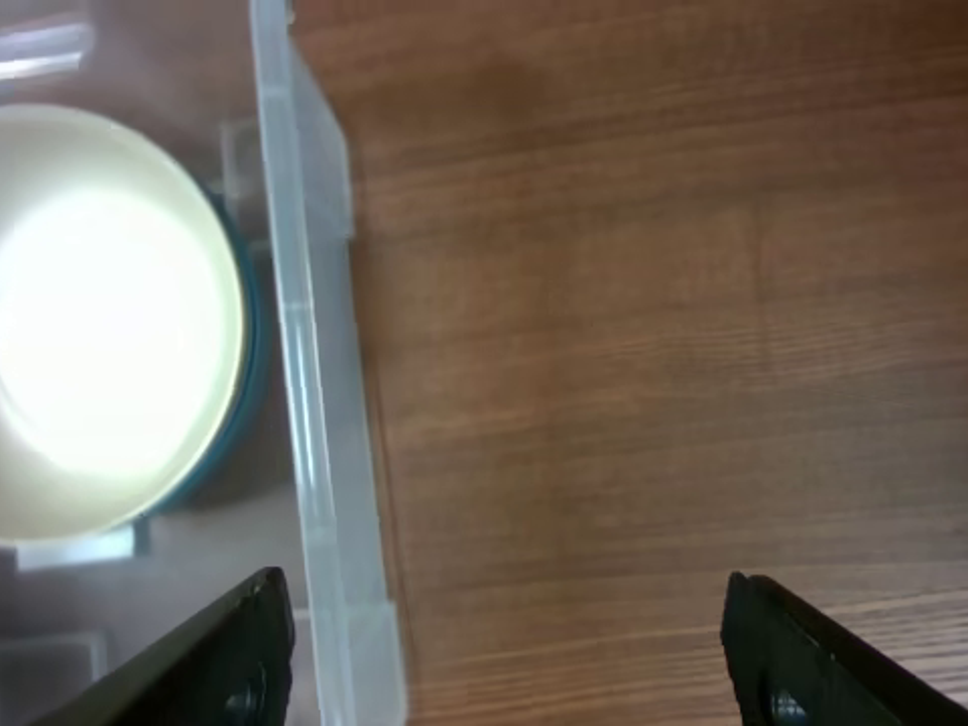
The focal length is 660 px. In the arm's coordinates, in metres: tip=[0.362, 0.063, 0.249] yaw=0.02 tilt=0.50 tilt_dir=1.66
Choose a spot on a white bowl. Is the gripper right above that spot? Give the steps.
White bowl: at (67, 315)
Where the gripper would land: (544, 460)
Gap right in the image ≈ -0.263 m
Gap up in the image ≈ 0.076 m
Image right, in the arm's axes = (cos(yaw), sin(yaw)) = (cos(0.02), sin(0.02)) = (1.000, 0.020)
Image up, in the arm's axes = (-sin(yaw), cos(yaw)) = (-0.020, 1.000)
Move = gap right · image right + gap up · image up = -0.263 · (1.000, 0.020) + 0.076 · (-0.020, 1.000) = (-0.265, 0.071) m
New position = tip + move = (0.362, 0.063) + (-0.265, 0.071) = (0.097, 0.134) m
Distance to move = √((-0.265)² + 0.071²) = 0.274 m
Lined up (within 0.02 m)? 0.274 ≥ 0.02, so no
